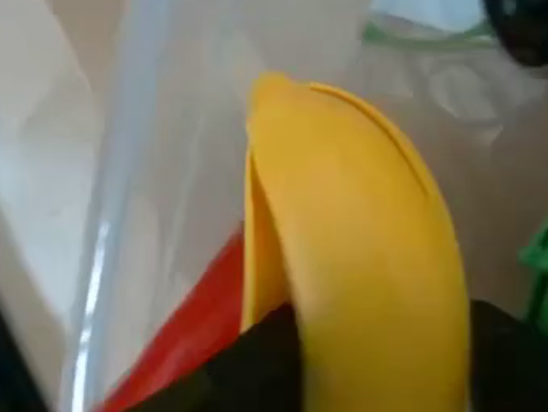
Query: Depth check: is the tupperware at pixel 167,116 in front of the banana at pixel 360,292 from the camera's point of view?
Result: no
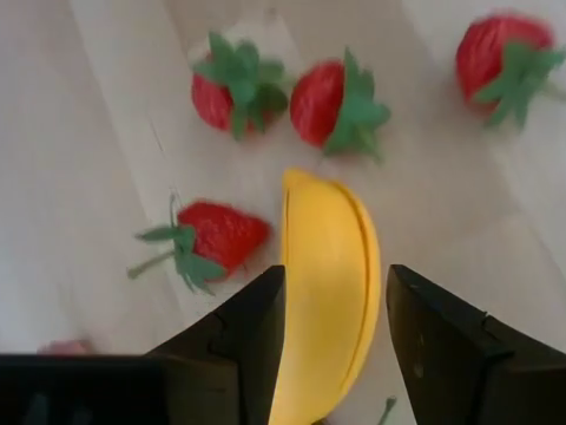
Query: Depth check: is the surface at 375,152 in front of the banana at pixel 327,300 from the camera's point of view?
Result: no
